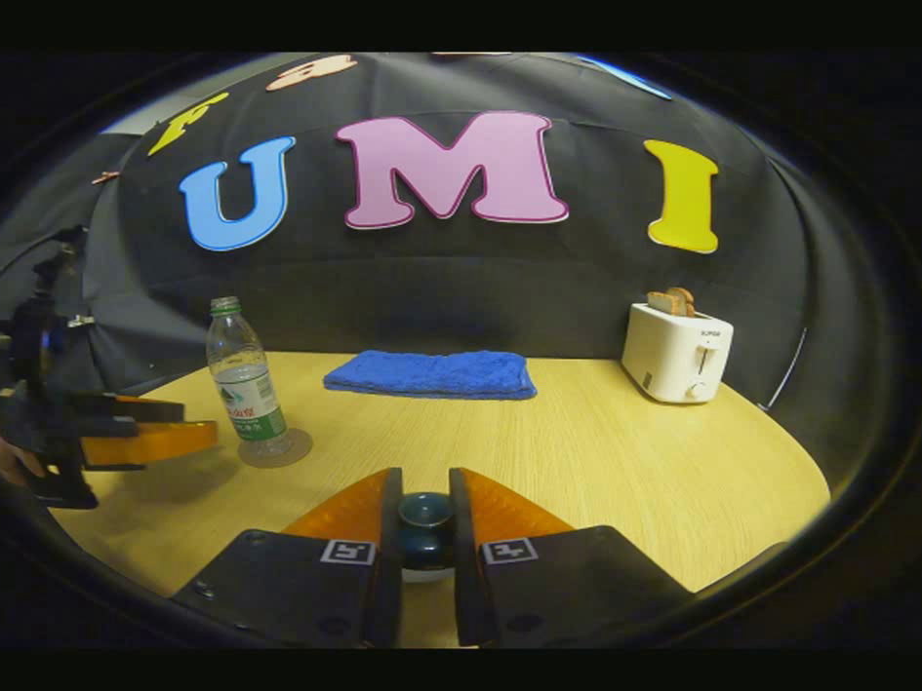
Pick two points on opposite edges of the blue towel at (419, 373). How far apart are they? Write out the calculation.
Real span ≈ 33.9 cm
Edge pixels: (329, 373), (528, 375)
Span in pixels = sqrt((528 - 329)^2 + (375 - 373)^2) = 199 px
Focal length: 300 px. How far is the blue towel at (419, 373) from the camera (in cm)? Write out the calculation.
Depth = focal length * real span / span in pixels = 300 * 33.9 / 199 = 51.1 cm
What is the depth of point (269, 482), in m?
0.27
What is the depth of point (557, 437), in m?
0.33
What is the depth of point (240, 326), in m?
0.26
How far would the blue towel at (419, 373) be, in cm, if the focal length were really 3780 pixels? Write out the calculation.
Depth = focal length * real span / span in pixels = 3780 * 33.9 / 199 = 643.9 cm
